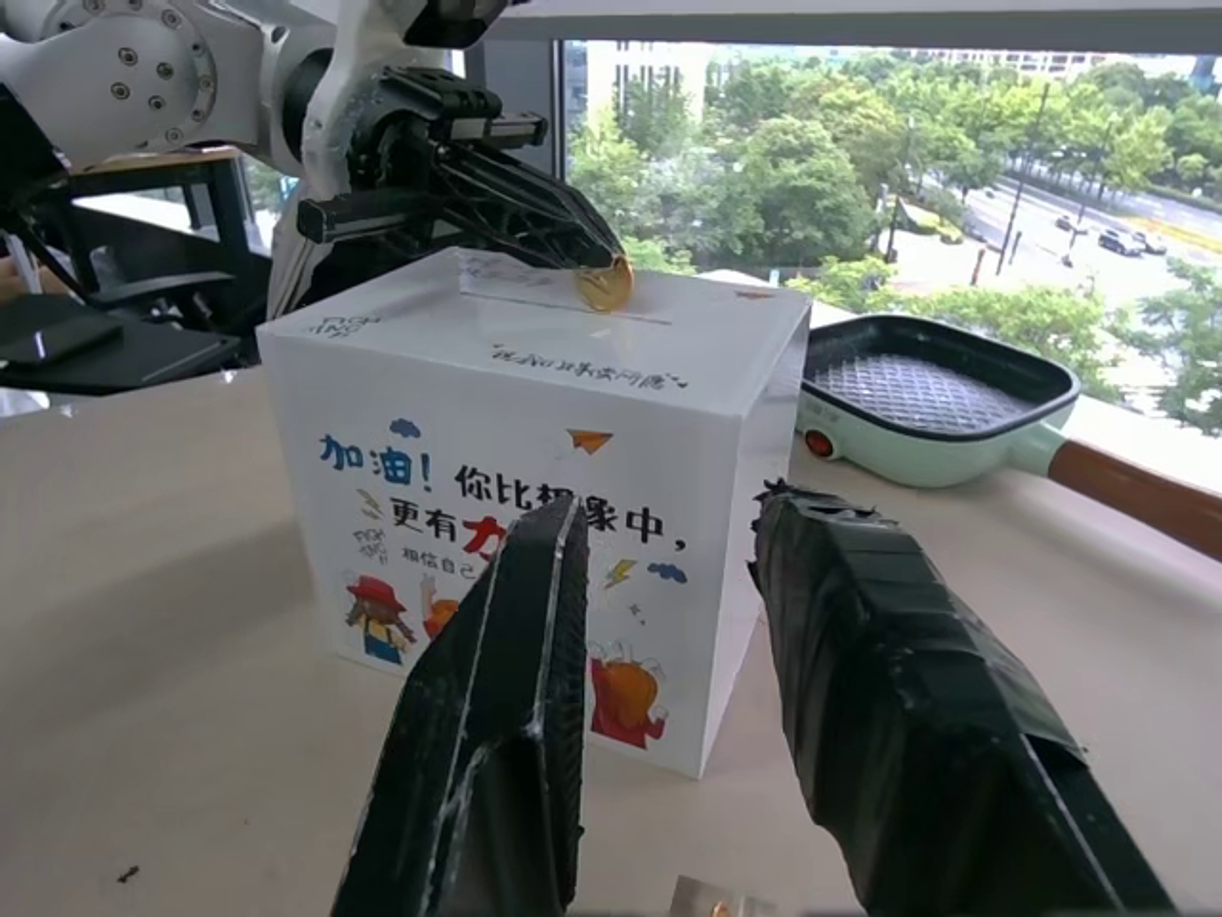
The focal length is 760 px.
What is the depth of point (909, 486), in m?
0.412
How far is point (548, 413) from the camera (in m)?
0.206
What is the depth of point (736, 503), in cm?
19.8
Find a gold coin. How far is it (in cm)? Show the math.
Position in the image: (604, 287)
Edge pixels: (582, 298), (633, 276)
Apparent size = √((633 − 582)² + (298 − 276)²) = 56 px
Physical size ≈ 1.9 cm
Depth = focal length × physical size / apparent size = 760 × 1.9 / 56 = 25.8 cm
